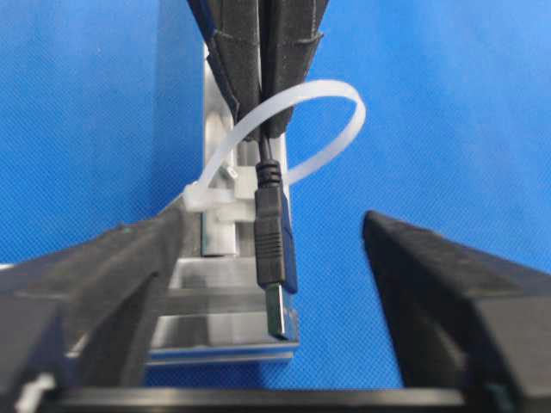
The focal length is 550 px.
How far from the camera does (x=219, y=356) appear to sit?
17.3 centimetres

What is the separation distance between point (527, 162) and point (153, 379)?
0.175 m

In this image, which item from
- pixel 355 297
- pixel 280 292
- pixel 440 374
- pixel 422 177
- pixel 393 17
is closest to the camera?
pixel 440 374

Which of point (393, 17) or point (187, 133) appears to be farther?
point (393, 17)

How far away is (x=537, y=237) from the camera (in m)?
0.218

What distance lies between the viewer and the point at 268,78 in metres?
0.153

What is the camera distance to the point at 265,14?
0.148m

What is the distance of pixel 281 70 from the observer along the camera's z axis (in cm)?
15.0

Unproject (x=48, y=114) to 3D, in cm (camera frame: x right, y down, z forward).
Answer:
(-9.1, -3.7, 23.0)

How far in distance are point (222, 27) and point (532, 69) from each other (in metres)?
0.183

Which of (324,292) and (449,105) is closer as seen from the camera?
(324,292)

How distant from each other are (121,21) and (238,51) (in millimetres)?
135

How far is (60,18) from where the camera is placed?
253mm

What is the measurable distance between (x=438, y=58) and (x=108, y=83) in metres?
0.152

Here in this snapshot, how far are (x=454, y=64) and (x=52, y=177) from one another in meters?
0.185

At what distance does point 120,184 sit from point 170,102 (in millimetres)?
44

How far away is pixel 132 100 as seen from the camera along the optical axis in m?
0.236

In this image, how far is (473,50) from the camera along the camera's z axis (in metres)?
0.260

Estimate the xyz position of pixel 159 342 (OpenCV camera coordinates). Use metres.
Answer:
(-0.032, 0.042, 0.163)

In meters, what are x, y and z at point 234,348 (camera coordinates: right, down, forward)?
(-0.009, 0.044, 0.165)

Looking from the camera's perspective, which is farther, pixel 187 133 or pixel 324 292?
pixel 187 133

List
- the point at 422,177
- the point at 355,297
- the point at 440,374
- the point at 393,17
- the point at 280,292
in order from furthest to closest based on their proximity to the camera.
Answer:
the point at 393,17, the point at 422,177, the point at 355,297, the point at 280,292, the point at 440,374

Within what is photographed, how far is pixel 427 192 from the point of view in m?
0.224
